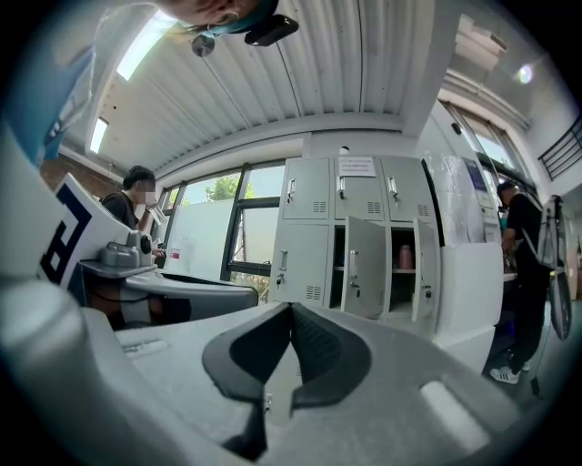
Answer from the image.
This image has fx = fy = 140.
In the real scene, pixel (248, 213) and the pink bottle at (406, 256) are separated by 1768 mm, point to point.
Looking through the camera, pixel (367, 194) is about 682 mm away.
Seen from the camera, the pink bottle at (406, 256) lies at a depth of 615 mm.
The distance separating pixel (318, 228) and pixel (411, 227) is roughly 494 mm.
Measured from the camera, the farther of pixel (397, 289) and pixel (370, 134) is pixel (370, 134).
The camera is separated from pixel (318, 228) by 710 mm.
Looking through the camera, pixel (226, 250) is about 1655 mm away.
